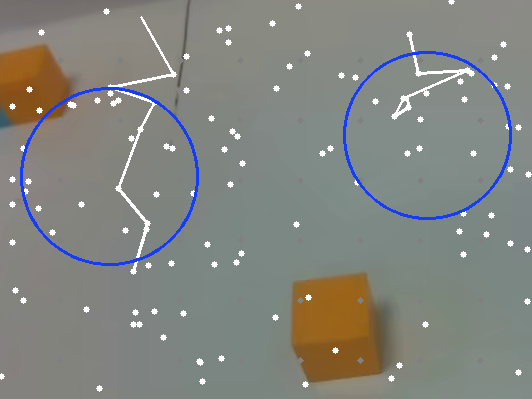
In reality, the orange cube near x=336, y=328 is 37 millimetres wide.
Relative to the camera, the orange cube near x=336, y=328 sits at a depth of 331 millimetres.
